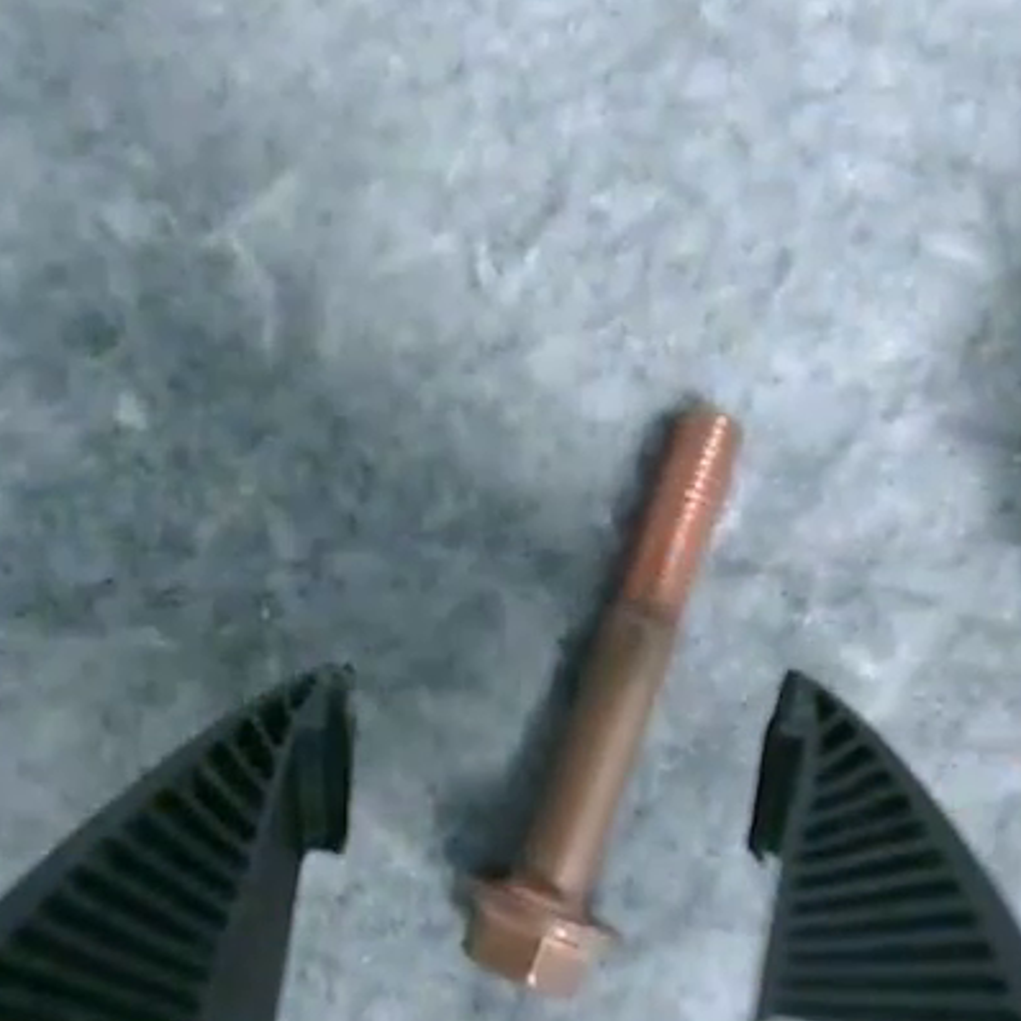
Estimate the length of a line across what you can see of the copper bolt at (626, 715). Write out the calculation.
Actual size ≈ 6.7 cm
Edges: (515, 978), (732, 468)
Size in pixels = √((732 − 515)² + (978 − 468)²) = 554 px
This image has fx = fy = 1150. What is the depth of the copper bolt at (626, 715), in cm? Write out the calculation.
Depth = focal length × actual size / size in pixels = 1150 × 6.7 / 554 = 13.9 cm
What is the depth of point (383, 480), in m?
0.15
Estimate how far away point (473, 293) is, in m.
0.16
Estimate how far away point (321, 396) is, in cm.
15.6
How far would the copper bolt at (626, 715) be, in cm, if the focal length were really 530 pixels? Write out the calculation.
Depth = focal length × actual size / size in pixels = 530 × 6.7 / 554 = 6.4 cm
